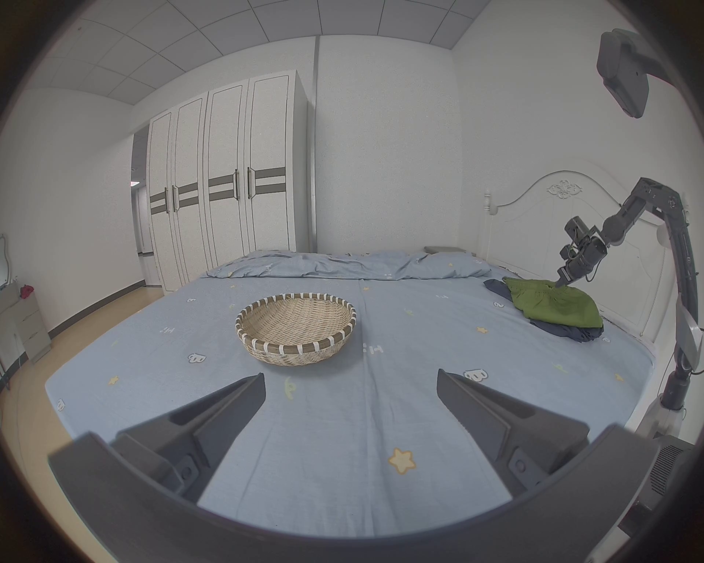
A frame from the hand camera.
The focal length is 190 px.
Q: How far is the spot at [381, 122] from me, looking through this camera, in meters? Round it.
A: It's 1.52m away.
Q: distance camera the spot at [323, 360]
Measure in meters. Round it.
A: Roughly 0.38m.
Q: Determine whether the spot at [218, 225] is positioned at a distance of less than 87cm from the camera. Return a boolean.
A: False
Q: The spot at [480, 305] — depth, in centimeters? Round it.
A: Approximately 62cm.
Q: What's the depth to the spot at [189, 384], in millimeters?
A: Roughly 271mm.
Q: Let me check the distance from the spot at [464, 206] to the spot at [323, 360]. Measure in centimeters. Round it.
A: Just about 203cm.
